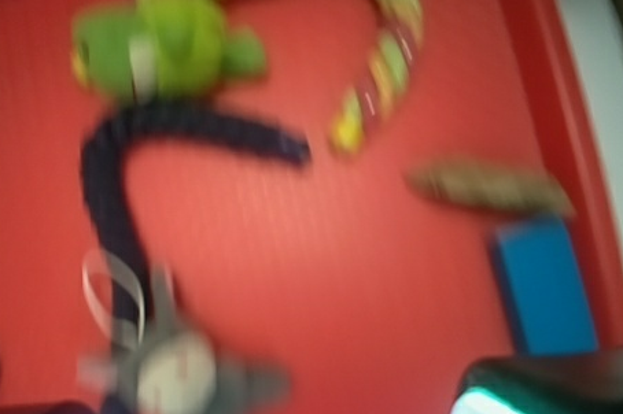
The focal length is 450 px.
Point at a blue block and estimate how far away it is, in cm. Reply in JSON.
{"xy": [535, 263], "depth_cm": 19.0}
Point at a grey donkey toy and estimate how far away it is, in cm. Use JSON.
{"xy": [196, 394], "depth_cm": 18.4}
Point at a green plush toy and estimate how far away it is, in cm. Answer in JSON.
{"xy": [166, 44], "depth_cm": 16.9}
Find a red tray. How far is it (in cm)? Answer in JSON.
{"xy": [323, 270], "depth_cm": 20.5}
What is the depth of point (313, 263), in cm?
20.5
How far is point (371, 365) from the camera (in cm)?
20.4
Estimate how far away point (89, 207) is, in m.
0.203
